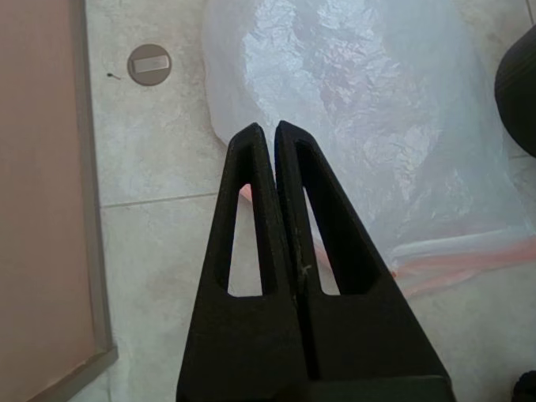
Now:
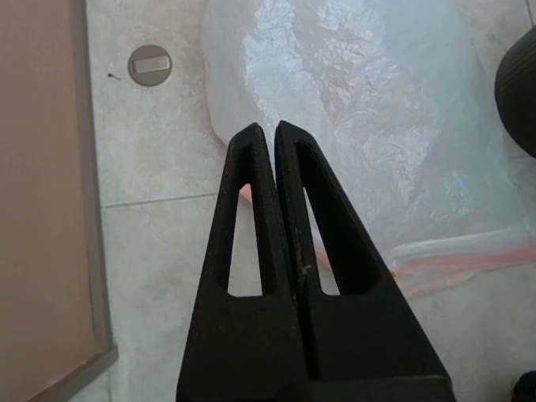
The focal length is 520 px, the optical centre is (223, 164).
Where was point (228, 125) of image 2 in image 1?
[228, 124]
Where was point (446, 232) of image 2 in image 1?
[446, 232]
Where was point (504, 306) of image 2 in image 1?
[504, 305]
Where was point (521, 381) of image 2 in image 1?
[521, 381]
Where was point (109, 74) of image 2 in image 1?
[108, 74]
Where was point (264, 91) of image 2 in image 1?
[264, 90]
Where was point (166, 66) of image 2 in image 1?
[165, 66]
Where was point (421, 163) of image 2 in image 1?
[422, 163]
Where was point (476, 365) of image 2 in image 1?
[476, 365]
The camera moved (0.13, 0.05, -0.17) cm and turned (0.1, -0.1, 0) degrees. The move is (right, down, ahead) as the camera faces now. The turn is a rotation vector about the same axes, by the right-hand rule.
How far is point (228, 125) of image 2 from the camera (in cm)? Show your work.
In image 1: (228, 124)
Lens distortion: small
Without the rotation = (228, 124) rotated by (-0.1, 0.1, 0) degrees = (229, 125)
Disparity in x = 229 - 228 = 1 px, too small to triangulate
Estimated depth ≈ 58.0 cm
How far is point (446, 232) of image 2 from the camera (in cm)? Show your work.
In image 1: (446, 232)
Lens distortion: small
Without the rotation = (446, 232) rotated by (-0.1, 0.1, 0) degrees = (447, 233)
Disparity in x = 447 - 446 = 1 px, too small to triangulate
Estimated depth ≈ 60.1 cm
